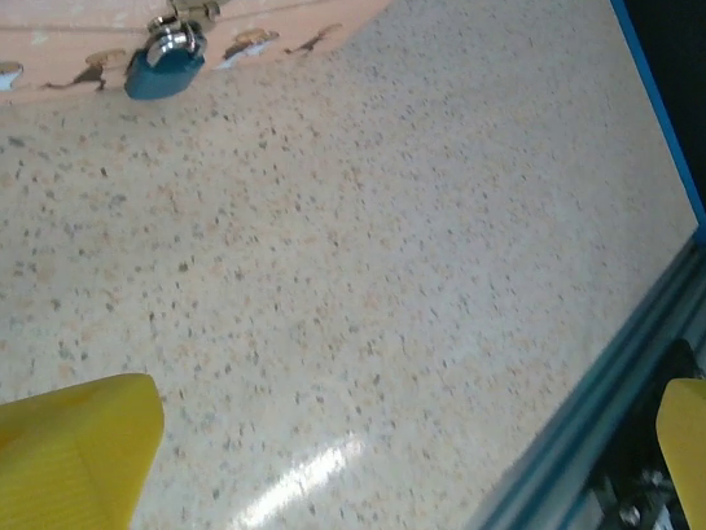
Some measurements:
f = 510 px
To spot the small brass clasp near 201,1 near the end of an edge-to-edge sweep of the photo, should the sweep begin at the left or right edge? right
Should someone behind the camera, looking the same way, grab the small brass clasp near 201,1 with their right or left hand to avoid reaching across their body? left
